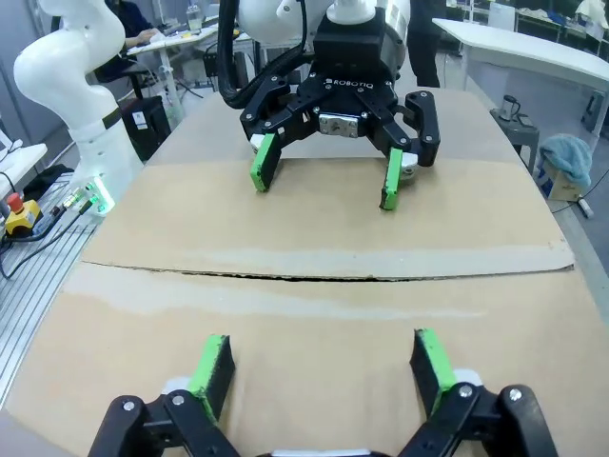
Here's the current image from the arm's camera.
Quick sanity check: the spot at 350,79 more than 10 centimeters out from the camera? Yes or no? yes
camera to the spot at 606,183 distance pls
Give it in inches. 71.4 inches
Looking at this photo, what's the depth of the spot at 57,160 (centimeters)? 273.2 centimeters
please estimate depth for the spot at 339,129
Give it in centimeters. 29.0 centimeters
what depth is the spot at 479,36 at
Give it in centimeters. 120.0 centimeters
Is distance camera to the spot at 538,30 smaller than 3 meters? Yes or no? no
